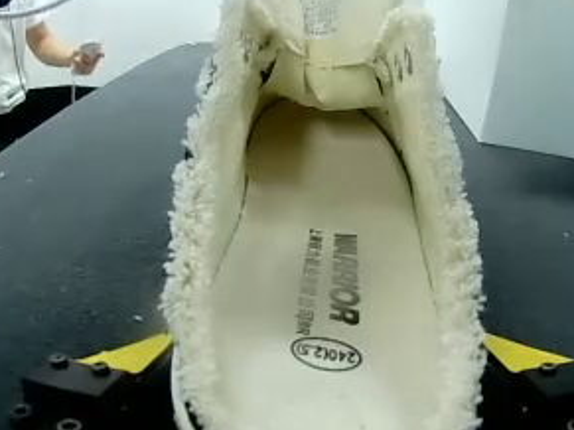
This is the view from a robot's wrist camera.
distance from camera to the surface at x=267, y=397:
8.6 cm
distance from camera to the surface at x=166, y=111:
33.3 cm
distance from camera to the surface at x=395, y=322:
10.7 cm
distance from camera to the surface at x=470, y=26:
33.0 cm
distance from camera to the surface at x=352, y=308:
11.4 cm
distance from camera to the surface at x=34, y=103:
106.2 cm
